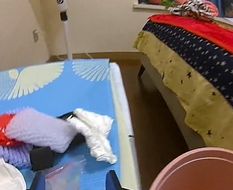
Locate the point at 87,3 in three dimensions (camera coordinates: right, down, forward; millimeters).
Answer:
(-190, -751, 1326)

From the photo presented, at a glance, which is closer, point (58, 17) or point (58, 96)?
point (58, 96)

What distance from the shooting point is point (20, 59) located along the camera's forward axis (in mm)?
918

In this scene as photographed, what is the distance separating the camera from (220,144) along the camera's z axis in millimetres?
349

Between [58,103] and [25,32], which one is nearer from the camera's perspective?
[58,103]

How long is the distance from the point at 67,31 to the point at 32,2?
351mm

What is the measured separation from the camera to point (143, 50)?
1.075m

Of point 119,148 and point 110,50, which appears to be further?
point 110,50

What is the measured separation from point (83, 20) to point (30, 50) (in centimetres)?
54.3

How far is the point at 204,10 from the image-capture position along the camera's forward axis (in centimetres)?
77.4

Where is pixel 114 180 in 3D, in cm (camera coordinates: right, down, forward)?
(0.0, 4.9, 9.8)

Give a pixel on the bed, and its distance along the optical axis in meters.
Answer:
(221, 80), 0.364 meters

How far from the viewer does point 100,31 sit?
1459mm

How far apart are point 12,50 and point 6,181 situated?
830 millimetres

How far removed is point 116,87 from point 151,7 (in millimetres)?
1306

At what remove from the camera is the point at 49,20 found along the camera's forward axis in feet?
4.447

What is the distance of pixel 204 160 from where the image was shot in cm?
24.9

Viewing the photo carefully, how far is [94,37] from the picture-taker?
1478 millimetres
